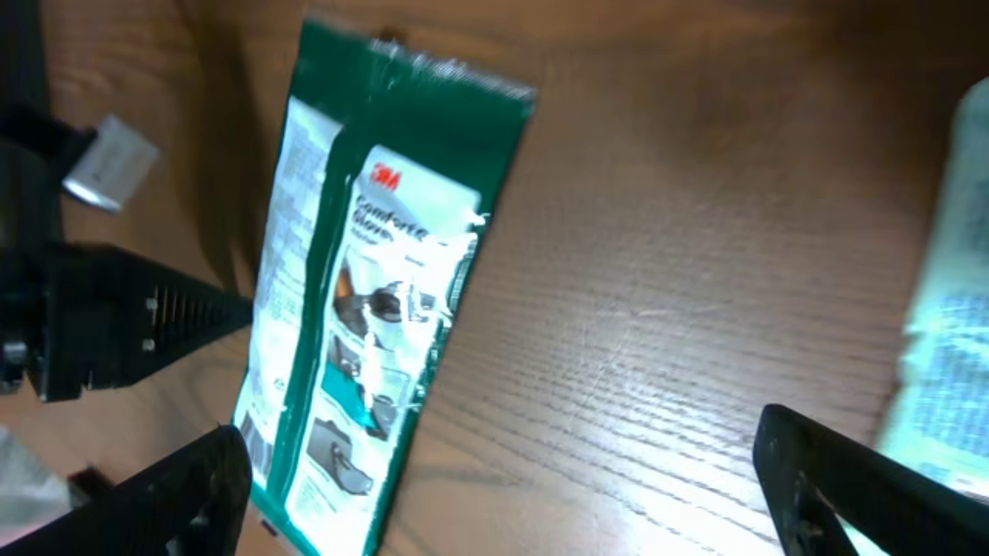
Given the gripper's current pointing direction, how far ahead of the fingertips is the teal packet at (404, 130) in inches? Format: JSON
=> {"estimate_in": 6.3}
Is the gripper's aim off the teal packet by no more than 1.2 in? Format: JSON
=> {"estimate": false}
